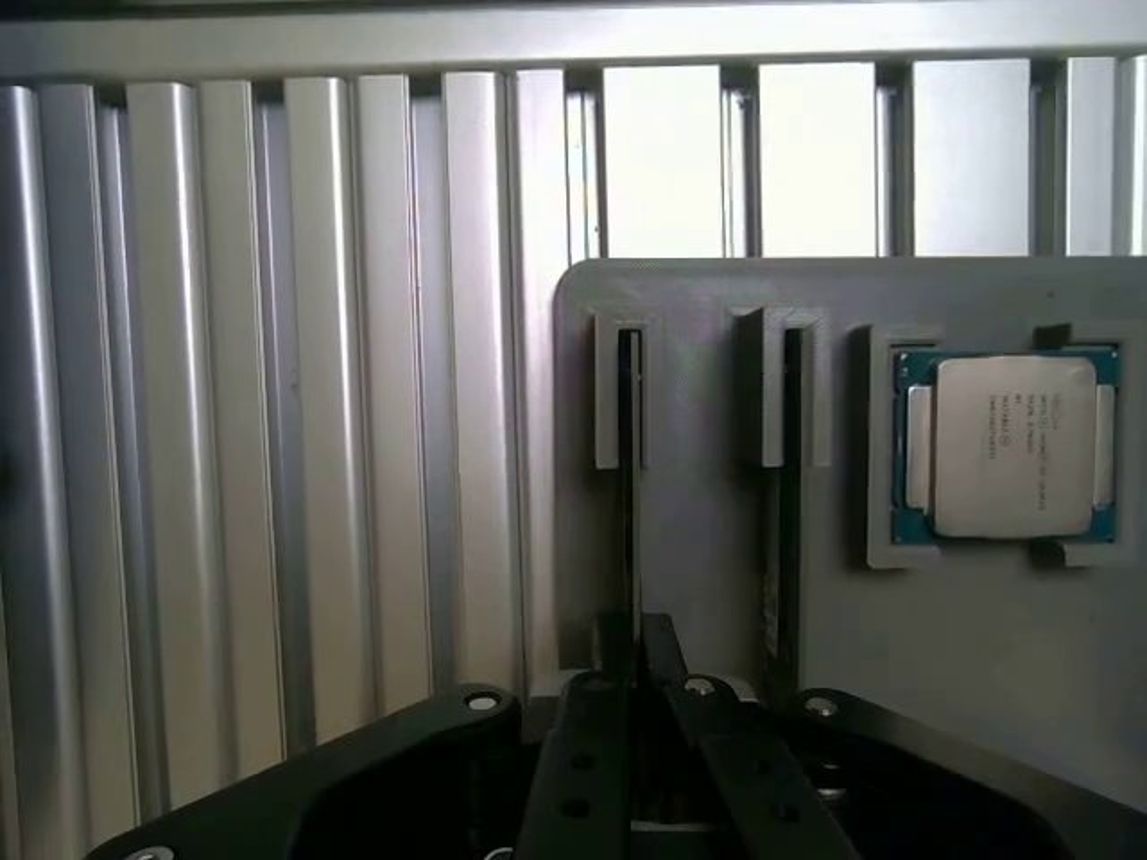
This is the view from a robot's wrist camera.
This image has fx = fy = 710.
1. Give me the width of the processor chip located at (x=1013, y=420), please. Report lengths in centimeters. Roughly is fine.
4 centimeters
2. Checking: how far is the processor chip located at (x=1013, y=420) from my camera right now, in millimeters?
161 millimeters
